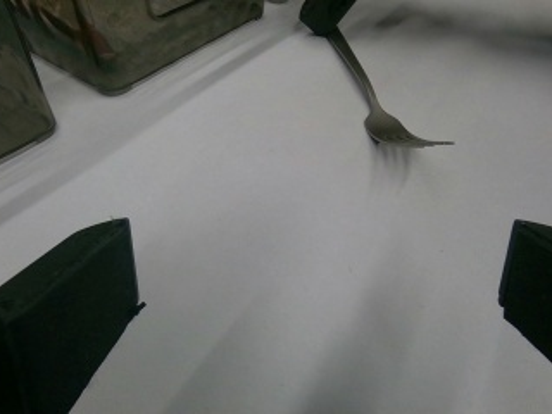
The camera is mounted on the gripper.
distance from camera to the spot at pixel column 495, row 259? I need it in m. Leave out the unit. 0.166
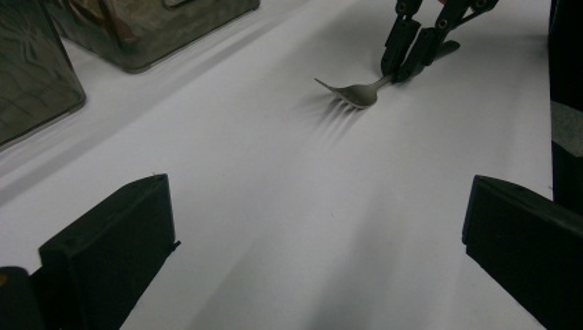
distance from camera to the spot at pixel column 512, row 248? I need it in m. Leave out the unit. 0.062
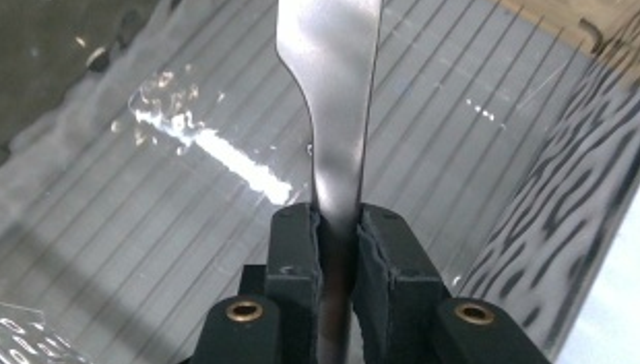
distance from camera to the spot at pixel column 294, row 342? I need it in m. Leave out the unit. 0.073
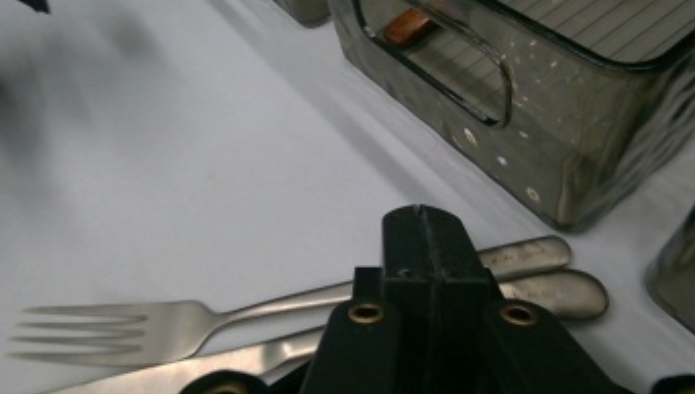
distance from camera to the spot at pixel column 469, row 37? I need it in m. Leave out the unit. 0.127
